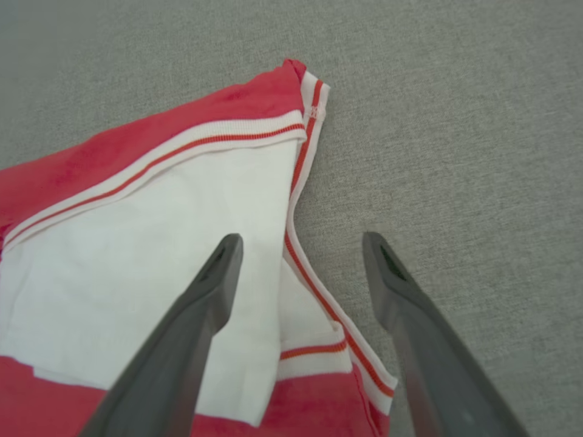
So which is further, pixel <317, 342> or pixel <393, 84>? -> pixel <393, 84>
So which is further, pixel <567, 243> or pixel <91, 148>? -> pixel <91, 148>
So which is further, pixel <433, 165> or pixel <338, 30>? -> pixel <338, 30>
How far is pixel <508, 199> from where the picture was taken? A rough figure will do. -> 14 centimeters
